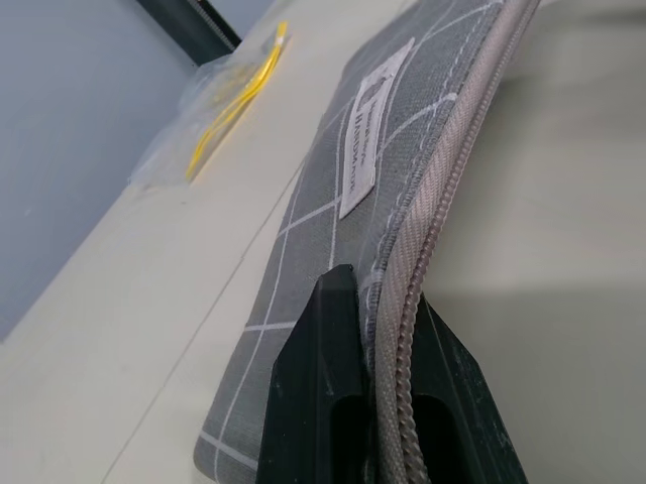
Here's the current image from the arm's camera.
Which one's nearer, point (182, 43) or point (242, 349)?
Point (242, 349) is the nearer one.
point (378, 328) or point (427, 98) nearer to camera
Point (378, 328) is closer.
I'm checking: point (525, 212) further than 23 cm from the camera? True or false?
False
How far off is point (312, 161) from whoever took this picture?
Close to 18 cm.
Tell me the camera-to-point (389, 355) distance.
That's 6 cm.
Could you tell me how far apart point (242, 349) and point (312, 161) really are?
Straight line: 9 cm.
